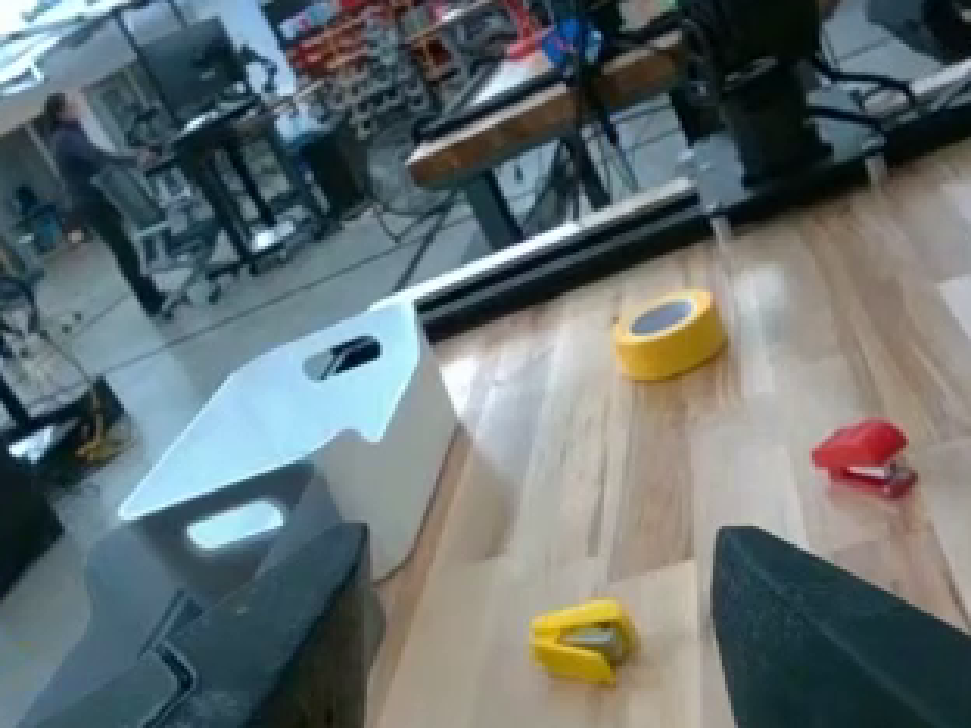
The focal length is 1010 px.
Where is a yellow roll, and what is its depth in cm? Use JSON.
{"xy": [664, 337], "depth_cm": 56.2}
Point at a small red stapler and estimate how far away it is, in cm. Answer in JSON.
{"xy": [857, 452], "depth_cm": 40.2}
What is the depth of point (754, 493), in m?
0.436
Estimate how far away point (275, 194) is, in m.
5.220
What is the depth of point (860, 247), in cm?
60.2
